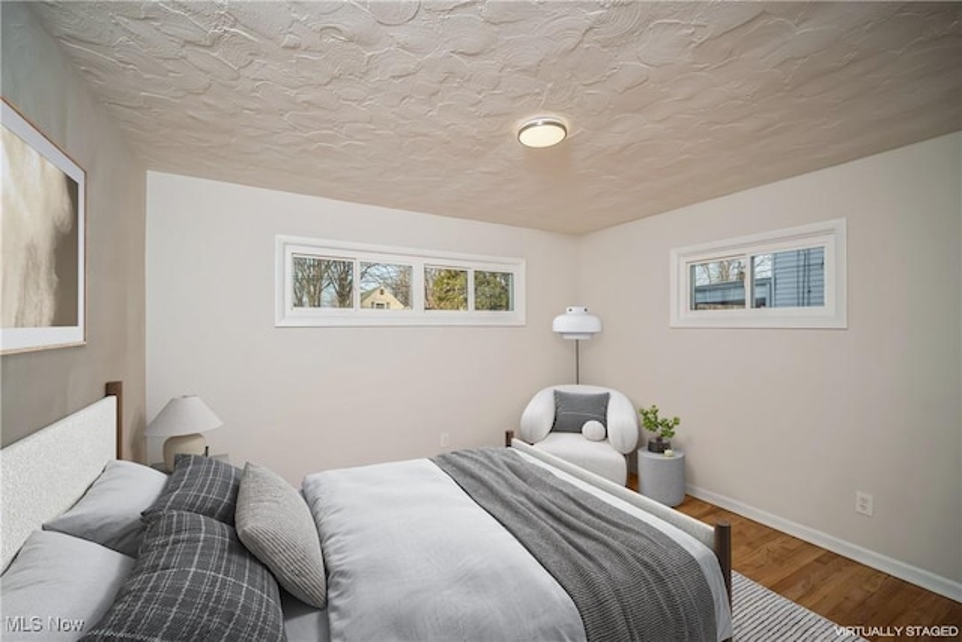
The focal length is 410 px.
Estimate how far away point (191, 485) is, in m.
1.549
